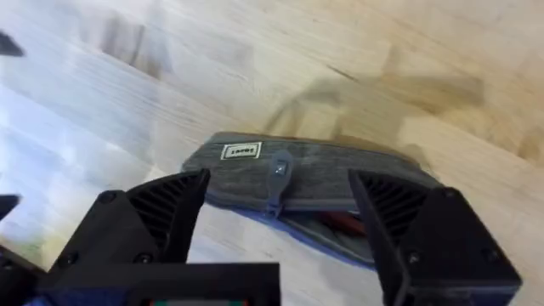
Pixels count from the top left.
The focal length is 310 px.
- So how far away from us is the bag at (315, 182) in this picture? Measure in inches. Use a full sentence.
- The distance from the camera to the bag at (315, 182) is 9.7 inches.
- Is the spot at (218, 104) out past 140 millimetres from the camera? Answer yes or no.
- Yes
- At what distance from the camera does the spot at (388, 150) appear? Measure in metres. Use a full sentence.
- The distance from the camera to the spot at (388, 150) is 0.312 metres.
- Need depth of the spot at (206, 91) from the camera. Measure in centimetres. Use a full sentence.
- Along the camera's viewing axis, the spot at (206, 91) is 33.5 centimetres out.
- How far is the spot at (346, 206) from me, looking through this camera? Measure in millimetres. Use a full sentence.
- The estimated depth of the spot at (346, 206) from the camera is 232 millimetres.
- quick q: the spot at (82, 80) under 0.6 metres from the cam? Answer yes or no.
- Yes
